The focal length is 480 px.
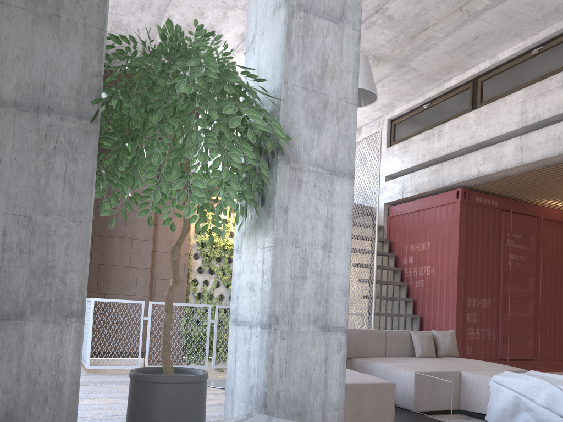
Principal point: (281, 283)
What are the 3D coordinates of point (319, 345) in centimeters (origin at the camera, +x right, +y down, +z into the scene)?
(17, 28, 218)

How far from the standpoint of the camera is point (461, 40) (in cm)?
717

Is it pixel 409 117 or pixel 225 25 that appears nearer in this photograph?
pixel 225 25

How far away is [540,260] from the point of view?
901 cm

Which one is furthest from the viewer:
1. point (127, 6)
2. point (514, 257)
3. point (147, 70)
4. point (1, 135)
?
point (514, 257)

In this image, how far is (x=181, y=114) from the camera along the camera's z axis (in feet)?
7.54

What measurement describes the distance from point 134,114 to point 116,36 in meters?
0.47

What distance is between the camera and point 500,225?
8.55 metres

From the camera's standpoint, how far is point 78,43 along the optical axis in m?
1.76

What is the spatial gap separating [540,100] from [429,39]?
72.4 inches

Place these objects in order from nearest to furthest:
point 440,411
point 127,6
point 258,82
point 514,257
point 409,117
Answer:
point 258,82 → point 440,411 → point 127,6 → point 514,257 → point 409,117

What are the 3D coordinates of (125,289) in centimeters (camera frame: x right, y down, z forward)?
(-276, 11, 850)

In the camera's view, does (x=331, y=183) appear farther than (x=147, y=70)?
Yes

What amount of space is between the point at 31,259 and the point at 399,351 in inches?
200

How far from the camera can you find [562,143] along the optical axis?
21.1 ft

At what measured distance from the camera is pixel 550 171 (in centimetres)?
717

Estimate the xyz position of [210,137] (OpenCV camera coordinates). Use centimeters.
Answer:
(-27, -56, 185)

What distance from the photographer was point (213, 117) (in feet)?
5.77

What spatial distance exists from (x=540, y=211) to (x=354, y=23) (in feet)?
26.5

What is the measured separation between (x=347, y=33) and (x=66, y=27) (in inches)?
49.3

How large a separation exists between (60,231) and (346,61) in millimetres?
1514

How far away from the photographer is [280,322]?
6.87 ft

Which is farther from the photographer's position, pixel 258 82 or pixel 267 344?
pixel 258 82
